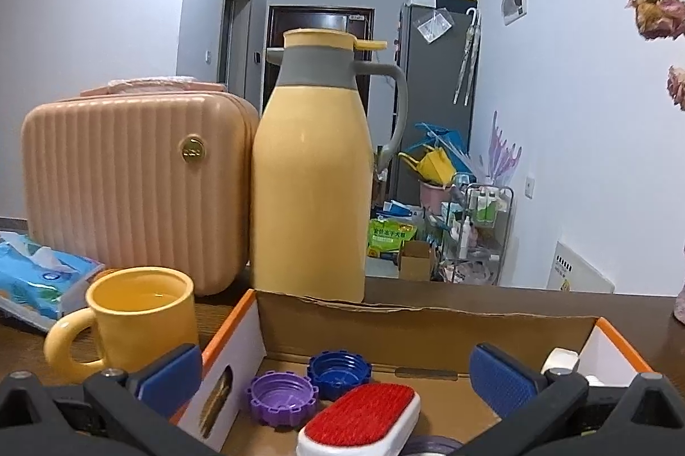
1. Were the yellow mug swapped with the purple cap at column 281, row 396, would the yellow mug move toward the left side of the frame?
No
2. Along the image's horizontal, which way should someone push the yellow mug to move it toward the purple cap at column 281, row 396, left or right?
Right
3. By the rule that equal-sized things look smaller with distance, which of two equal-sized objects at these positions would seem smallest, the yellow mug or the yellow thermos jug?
The yellow thermos jug
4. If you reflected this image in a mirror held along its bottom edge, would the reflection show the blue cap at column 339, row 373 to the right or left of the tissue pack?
Right
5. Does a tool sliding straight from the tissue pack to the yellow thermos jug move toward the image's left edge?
No
